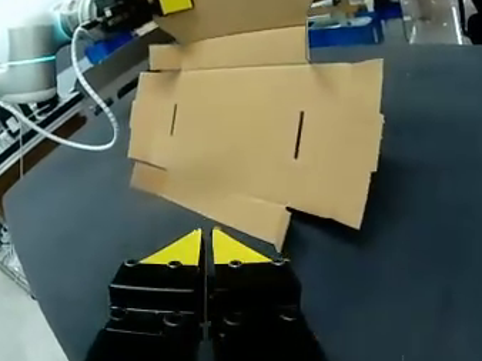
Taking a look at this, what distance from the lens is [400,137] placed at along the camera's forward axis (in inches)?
12.63

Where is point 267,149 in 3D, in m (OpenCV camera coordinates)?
(0.026, -0.031, 0.297)

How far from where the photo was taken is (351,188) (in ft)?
0.78

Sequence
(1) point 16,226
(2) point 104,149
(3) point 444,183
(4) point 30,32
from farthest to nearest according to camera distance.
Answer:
1. (2) point 104,149
2. (1) point 16,226
3. (4) point 30,32
4. (3) point 444,183

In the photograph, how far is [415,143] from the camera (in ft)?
0.99

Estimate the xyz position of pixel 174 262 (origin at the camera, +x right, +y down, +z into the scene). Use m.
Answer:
(-0.020, 0.027, 0.093)

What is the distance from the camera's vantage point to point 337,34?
2118 mm

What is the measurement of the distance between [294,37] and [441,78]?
276mm

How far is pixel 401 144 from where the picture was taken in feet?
1.03

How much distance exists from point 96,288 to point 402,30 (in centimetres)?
274.7

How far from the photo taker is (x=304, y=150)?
271mm

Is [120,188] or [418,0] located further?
[418,0]

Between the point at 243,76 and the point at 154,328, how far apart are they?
0.29 meters

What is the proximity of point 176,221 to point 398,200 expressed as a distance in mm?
247

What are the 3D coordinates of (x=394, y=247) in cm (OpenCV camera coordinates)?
(13.1, 6.2, 23.1)

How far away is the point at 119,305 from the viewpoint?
7.7cm

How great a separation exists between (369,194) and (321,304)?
0.12 m

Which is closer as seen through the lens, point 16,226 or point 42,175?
point 16,226

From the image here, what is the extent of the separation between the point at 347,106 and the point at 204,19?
20.6cm

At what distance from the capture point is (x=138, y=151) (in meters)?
0.43

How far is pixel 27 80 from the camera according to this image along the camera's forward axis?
0.41 m

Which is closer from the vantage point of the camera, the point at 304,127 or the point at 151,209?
the point at 304,127

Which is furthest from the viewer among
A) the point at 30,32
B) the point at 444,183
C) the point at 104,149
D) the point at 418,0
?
the point at 418,0
